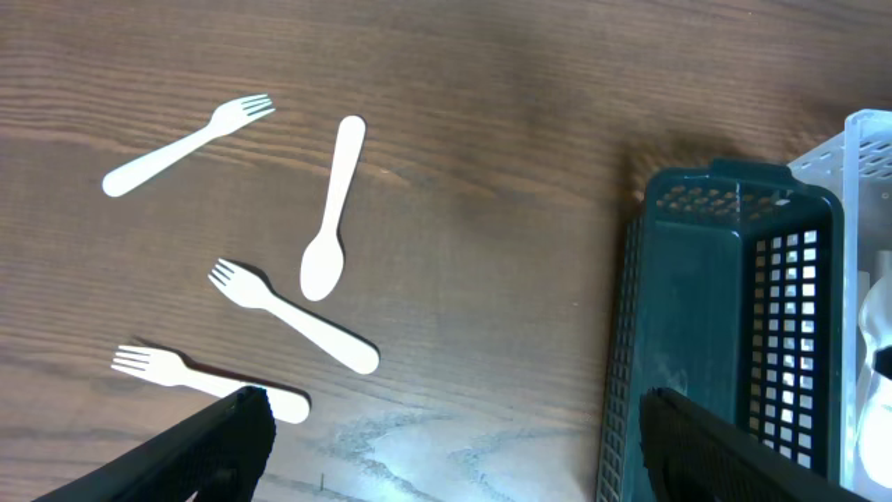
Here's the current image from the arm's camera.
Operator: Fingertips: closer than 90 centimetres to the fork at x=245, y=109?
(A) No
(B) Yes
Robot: (B) Yes
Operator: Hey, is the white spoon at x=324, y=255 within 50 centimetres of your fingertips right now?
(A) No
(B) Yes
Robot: (B) Yes
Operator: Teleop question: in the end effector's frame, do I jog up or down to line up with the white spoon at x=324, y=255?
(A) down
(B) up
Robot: (A) down
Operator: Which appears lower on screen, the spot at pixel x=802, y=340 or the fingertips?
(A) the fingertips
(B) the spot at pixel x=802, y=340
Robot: (A) the fingertips
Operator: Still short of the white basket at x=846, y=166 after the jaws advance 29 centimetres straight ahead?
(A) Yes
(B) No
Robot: (B) No
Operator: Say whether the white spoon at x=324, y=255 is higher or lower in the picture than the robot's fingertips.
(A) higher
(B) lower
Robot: (A) higher
